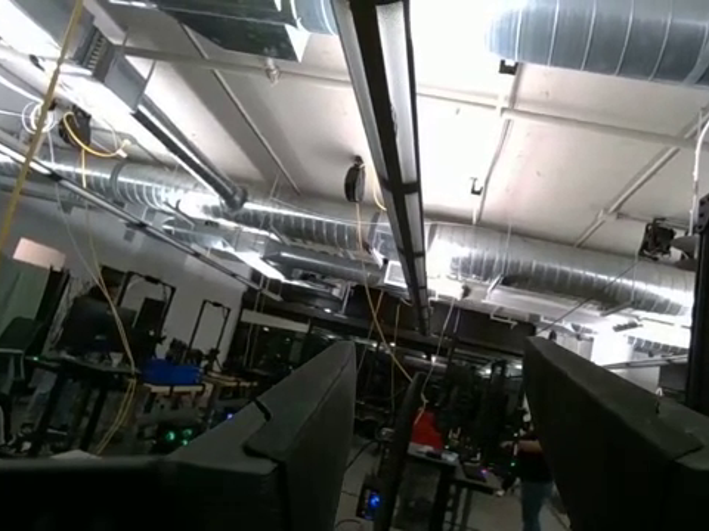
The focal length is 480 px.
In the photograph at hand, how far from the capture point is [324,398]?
77mm

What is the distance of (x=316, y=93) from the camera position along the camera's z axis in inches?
132.01

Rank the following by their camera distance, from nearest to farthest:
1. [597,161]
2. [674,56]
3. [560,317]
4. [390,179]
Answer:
1. [674,56]
2. [390,179]
3. [597,161]
4. [560,317]

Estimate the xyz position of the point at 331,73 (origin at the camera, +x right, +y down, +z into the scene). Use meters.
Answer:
(-0.142, -1.235, 3.089)

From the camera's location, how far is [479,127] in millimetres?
3261

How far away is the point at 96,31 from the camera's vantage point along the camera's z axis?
311.2cm

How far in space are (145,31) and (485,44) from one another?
2523 mm

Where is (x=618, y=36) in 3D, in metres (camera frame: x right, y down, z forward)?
(0.868, -0.758, 1.506)

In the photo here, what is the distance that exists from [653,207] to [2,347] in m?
6.372

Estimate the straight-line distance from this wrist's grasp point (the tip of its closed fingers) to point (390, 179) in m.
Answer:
2.094

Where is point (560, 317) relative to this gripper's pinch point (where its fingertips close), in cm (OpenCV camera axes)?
(237.6, 58.9, 526.6)

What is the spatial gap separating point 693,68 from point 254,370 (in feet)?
17.243

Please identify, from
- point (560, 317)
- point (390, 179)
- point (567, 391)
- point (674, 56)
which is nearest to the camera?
point (567, 391)

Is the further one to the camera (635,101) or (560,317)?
(560,317)

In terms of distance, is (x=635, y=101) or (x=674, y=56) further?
(x=635, y=101)

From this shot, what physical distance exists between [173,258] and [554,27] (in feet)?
17.942

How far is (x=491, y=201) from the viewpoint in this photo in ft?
13.946

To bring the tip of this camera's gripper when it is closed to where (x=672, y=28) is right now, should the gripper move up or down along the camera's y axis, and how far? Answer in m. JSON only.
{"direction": "up", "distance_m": 0.783}

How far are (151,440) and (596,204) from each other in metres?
4.669

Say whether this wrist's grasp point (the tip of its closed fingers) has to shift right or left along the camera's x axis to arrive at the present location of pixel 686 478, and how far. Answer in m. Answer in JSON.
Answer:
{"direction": "right", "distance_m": 0.019}

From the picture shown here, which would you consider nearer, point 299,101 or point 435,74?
point 435,74

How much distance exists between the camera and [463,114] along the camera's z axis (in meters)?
3.162

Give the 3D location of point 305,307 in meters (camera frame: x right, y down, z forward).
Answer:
(-0.601, 0.521, 5.985)

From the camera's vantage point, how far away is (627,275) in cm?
431.5

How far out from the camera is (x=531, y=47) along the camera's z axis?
1625 mm

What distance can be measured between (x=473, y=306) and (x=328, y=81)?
3483mm

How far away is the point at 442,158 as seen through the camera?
3778 mm
